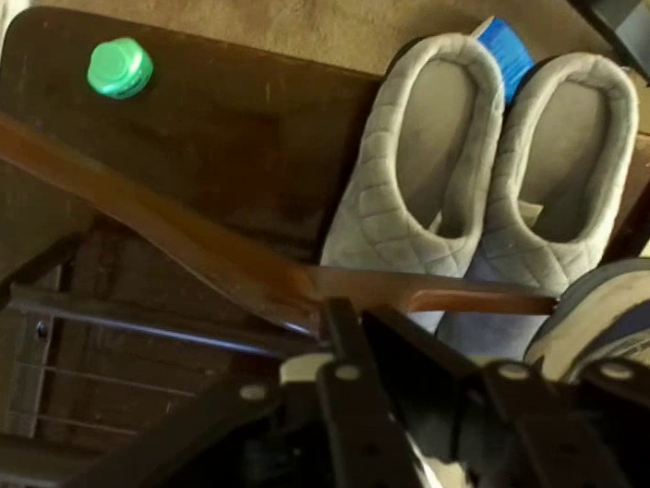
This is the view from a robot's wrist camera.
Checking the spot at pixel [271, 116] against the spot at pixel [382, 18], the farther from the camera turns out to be the spot at pixel [382, 18].
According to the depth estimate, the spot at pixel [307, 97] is 509 millimetres from the camera.
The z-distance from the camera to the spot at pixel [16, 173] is 487 millimetres.
